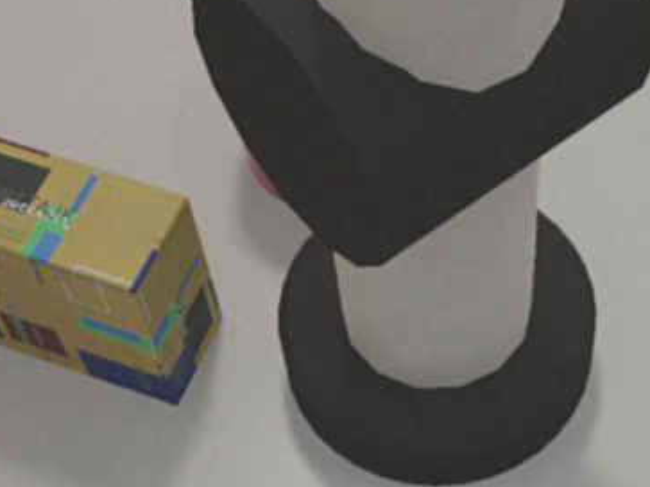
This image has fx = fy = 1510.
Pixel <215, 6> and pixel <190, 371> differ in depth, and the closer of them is pixel <215, 6>.
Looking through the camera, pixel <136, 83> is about 0.679 meters away.
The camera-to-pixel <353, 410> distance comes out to 0.544 meters.
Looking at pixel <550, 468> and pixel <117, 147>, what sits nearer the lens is pixel <550, 468>.
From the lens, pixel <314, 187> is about 0.433 meters away.
